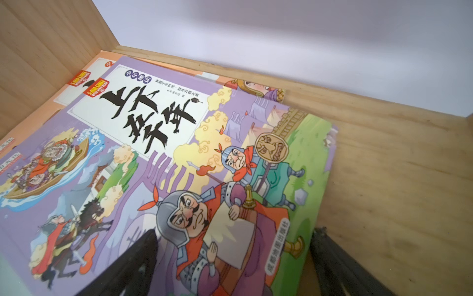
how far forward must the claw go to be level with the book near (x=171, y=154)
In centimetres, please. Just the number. 3.9
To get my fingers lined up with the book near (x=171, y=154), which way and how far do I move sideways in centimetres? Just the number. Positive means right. -4.4
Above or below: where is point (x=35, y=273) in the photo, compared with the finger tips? below
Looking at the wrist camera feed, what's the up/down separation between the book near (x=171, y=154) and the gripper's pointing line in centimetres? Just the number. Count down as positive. -3.0
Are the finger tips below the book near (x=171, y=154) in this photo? yes
